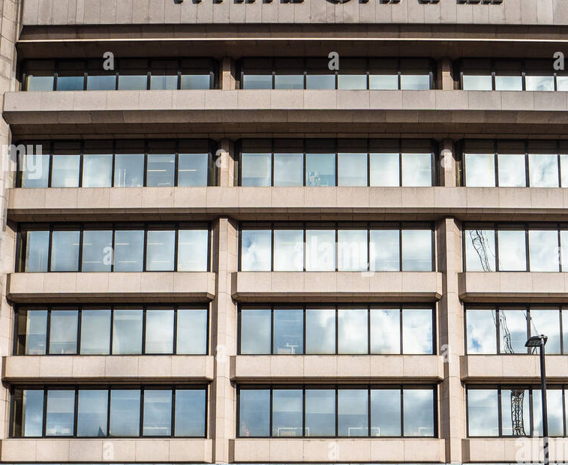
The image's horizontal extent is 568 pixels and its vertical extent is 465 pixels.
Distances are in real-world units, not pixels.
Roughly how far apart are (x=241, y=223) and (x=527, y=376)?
13564mm

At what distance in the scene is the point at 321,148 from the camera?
40383mm

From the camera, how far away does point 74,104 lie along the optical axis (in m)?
39.6

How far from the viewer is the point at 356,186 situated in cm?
3935

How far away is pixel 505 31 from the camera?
39.5m

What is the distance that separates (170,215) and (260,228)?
12.6ft

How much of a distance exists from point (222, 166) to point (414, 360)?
37.9ft

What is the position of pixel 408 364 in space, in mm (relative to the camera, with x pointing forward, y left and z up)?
(37200, -5059, -5346)

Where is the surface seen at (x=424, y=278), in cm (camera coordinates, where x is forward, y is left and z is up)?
(3804, -580, -190)

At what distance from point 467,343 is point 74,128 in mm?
18994

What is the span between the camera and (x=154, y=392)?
125ft

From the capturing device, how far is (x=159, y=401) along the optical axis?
38.1 meters

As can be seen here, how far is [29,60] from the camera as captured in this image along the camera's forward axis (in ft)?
137

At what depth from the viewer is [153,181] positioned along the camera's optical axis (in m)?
40.2

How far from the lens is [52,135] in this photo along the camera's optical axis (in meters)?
41.0

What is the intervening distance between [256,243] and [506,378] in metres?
11.9

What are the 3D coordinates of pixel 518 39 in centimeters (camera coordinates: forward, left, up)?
(3934, -995, 818)

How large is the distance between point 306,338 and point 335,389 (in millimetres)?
2419
